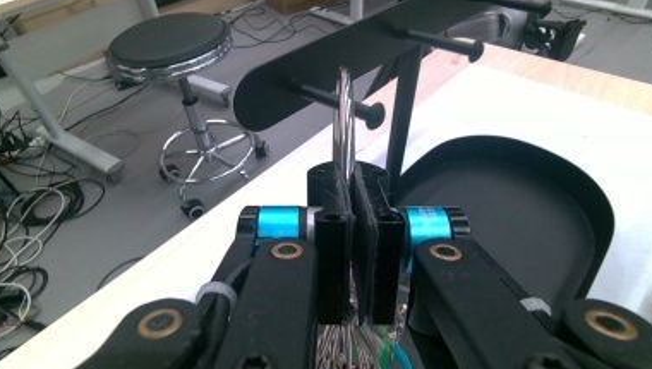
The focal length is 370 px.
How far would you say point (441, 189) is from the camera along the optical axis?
1.152ft

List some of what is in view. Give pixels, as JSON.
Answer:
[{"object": "thin metal key ring", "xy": [344, 114]}]

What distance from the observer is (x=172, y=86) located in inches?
68.86

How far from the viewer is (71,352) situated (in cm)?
26.1

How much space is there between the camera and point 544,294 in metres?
0.275

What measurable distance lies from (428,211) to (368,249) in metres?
0.018

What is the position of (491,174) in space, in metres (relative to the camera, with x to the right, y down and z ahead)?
(0.159, -0.010, 0.363)

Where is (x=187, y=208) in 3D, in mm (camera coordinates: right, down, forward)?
(-437, 76, 1158)

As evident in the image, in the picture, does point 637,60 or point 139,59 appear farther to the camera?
point 637,60

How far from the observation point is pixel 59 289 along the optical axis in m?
1.006

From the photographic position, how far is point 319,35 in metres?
2.084

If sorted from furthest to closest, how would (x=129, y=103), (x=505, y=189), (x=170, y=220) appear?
1. (x=129, y=103)
2. (x=170, y=220)
3. (x=505, y=189)

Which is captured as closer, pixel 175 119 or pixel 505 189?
pixel 505 189

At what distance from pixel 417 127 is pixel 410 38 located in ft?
0.856

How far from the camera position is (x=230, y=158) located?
1.346 meters

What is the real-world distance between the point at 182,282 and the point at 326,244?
0.252 m

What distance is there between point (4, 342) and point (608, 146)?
4.271 ft

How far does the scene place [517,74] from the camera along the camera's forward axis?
52.4 centimetres
